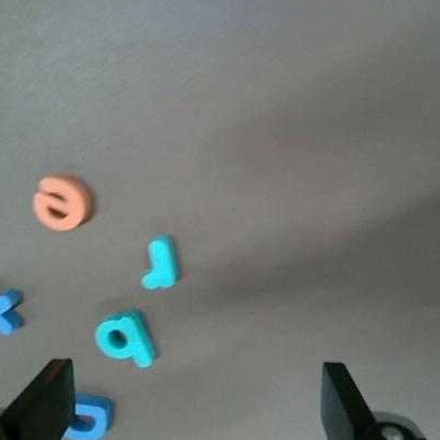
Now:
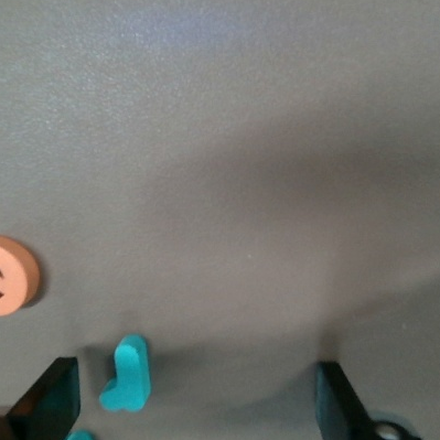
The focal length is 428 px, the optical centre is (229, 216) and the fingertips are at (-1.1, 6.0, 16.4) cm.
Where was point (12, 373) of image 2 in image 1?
[77, 273]
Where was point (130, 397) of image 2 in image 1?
[164, 278]
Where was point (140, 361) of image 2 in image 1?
[169, 252]
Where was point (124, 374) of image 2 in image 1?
[158, 262]
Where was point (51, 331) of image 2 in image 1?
[103, 239]
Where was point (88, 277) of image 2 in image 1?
[127, 198]
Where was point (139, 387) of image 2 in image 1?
[170, 270]
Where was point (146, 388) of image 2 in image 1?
[175, 271]
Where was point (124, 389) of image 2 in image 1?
[159, 273]
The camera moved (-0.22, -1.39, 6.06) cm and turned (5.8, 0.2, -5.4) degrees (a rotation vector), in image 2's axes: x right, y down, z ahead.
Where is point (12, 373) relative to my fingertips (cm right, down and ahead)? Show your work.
Match in image 1: (77, 273)
Lens distortion: small
With the camera's turn undone = (77, 273) rotated by (-5.8, -0.2, 5.4) degrees = (66, 303)
Parallax in y = 303 - 373 = -70 px
Pixels from centre = 303 - 216 = 87 px
Depth = (focal length * move down - pixels from centre * move ahead) / parallax = (428 * (-1.39) - 87 * 6.06) / (-70) = (-594.92 - 527.22) / (-70) = -1122.14 / (-70) = 16.0 cm
Right of the camera = (x - centre x) * depth / focal length = (12 - 229) * 16.0 / 428 = -8.1 cm
Down from the camera = (y - centre y) * depth / focal length = (373 - 216) * 16.0 / 428 = 5.9 cm
Offset = (right, down, depth) - fingertips = (-8.1, 5.9, 16.0) - (-1.1, 6.0, 16.4) = (-7.0, -0.1, -0.4) cm
If I closed now, would that point be between the fingertips? no
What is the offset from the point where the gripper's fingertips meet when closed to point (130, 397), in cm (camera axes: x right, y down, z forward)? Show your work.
Match in image 1: (164, 278)
Lens distortion: small
With the camera's turn undone = (164, 278) rotated by (-5.8, -0.2, 5.4) degrees = (153, 316)
Parallax in y = 316 - 397 = -81 px
Pixels from centre = 316 - 216 = 100 px
Depth = (focal length * move down - pixels from centre * move ahead) / parallax = (428 * (-1.39) - 100 * 6.06) / (-81) = (-594.92 - 606) / (-81) = -1200.92 / (-81) = 14.8 cm
Right of the camera = (x - centre x) * depth / focal length = (130 - 229) * 14.8 / 428 = -3.4 cm
Down from the camera = (y - centre y) * depth / focal length = (397 - 216) * 14.8 / 428 = 6.3 cm
Offset = (right, down, depth) - fingertips = (-3.4, 6.3, 14.8) - (-1.1, 6.0, 16.4) = (-2.3, 0.3, -1.6) cm
If I closed now, would that point be between the fingertips? maybe
